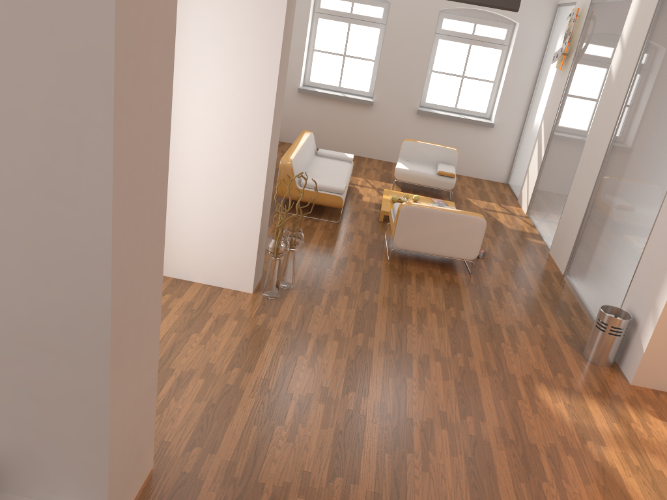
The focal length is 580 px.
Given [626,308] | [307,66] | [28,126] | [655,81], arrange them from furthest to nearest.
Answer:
[307,66], [655,81], [626,308], [28,126]

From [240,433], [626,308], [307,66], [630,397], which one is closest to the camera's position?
[240,433]

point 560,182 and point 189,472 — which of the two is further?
point 560,182

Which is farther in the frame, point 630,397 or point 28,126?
point 630,397

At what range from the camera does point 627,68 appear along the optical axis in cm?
588

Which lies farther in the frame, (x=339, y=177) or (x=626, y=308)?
(x=339, y=177)

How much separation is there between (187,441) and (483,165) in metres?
8.24

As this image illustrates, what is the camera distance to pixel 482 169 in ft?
33.7

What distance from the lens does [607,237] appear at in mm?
5618

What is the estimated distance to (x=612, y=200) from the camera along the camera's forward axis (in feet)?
18.6

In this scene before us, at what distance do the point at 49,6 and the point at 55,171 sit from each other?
515 mm

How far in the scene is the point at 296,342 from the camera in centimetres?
437

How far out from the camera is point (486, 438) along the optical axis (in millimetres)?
3686

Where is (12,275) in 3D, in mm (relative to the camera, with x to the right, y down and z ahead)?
(-1175, 92, 2111)

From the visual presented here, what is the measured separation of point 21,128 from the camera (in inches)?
74.7

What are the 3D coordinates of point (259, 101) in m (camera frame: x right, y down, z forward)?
(-0.56, -1.12, 4.37)

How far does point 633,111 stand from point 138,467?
5.32 metres

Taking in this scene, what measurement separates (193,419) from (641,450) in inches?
115

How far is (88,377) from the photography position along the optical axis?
2.24 meters

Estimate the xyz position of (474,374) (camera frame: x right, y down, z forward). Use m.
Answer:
(1.06, 0.94, 4.35)

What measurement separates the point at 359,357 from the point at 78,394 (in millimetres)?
2382

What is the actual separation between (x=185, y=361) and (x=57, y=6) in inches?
105

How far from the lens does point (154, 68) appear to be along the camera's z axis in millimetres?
2087
